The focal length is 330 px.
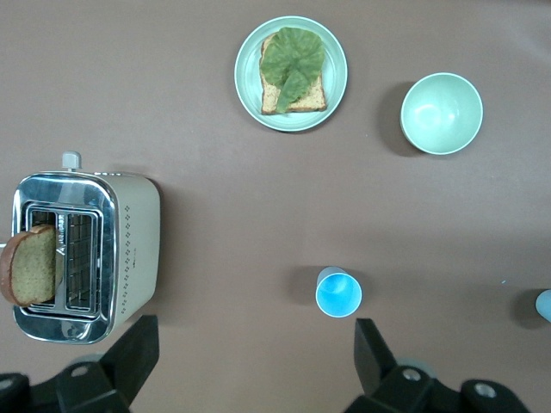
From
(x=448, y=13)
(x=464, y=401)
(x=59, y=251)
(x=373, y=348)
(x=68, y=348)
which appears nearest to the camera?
(x=464, y=401)

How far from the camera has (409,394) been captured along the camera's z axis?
0.097 meters

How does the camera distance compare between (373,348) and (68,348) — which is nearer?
(373,348)

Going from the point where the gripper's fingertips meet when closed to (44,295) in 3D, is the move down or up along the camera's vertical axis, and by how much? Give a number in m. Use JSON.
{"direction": "down", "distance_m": 0.060}

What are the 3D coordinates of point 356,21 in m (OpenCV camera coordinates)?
(0.142, -0.339, 0.596)

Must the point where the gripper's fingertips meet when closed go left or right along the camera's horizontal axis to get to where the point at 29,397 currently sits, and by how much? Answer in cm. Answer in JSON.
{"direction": "left", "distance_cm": 6.5}

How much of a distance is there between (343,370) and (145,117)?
620mm

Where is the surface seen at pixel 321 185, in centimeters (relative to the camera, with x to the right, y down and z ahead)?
(8.1, -4.6, 62.5)

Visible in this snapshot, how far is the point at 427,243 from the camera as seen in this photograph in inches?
24.72

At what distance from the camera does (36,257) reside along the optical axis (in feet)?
1.494

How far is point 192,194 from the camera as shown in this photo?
2.081 feet

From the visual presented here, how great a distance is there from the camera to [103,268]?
1.541ft

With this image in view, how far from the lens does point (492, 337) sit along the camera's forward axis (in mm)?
640

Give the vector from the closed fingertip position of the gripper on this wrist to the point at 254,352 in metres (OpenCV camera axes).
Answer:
(-0.037, 0.219, 0.495)

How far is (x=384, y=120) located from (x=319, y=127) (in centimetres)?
11.9

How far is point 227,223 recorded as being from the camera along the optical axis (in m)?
0.637

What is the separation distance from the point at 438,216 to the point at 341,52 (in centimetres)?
34.7

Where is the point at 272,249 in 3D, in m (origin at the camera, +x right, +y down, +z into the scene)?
(-0.011, 0.076, 0.639)

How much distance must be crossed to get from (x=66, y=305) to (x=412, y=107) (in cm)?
64.2

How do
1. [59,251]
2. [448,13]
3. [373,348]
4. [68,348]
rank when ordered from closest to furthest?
[373,348]
[59,251]
[448,13]
[68,348]

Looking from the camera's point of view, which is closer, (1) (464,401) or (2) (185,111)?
(1) (464,401)

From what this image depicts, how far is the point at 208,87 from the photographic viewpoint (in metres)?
0.615

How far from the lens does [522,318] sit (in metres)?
0.635

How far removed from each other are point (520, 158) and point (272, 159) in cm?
45.6

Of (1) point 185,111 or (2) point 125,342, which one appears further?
(1) point 185,111

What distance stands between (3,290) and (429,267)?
0.674 m

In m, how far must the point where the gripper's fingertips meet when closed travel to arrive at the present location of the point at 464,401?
0.094
